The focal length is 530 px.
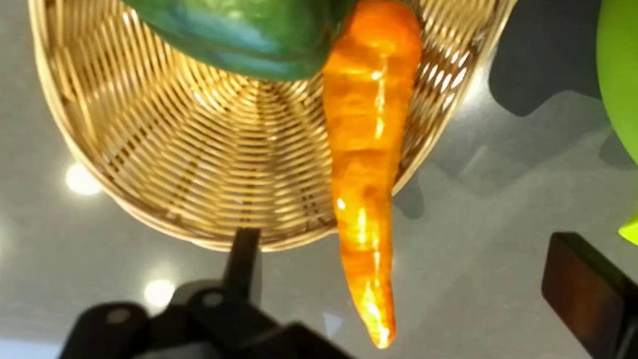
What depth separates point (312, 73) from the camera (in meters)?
0.188

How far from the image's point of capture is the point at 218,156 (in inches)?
9.99

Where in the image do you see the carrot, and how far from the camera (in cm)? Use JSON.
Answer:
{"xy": [367, 158], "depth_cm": 21.2}

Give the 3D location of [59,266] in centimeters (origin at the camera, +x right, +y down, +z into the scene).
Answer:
(-15.4, 5.2, 31.1)

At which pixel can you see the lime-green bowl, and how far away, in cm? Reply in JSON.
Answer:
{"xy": [630, 79], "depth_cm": 20.3}

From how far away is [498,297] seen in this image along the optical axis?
37.2cm

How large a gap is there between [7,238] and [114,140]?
0.398 ft

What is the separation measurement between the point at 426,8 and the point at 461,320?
23.8 cm

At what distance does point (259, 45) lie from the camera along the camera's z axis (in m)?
0.165

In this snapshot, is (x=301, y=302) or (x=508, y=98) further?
(x=301, y=302)

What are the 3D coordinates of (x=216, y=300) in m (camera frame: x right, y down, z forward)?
(-0.022, 0.026, 0.112)

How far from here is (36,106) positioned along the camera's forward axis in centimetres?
25.5

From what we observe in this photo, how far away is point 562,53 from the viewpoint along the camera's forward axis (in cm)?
27.2

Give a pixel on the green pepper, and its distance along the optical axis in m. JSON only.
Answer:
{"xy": [221, 6], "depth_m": 0.155}

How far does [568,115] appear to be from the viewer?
293 mm

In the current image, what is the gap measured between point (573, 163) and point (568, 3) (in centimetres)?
9.7

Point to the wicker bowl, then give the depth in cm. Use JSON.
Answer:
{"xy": [192, 144], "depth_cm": 25.1}

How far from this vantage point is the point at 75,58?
8.11 inches

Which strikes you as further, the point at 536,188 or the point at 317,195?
the point at 536,188

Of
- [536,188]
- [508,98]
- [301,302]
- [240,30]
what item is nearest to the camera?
[240,30]

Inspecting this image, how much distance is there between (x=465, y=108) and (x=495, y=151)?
1.43 inches
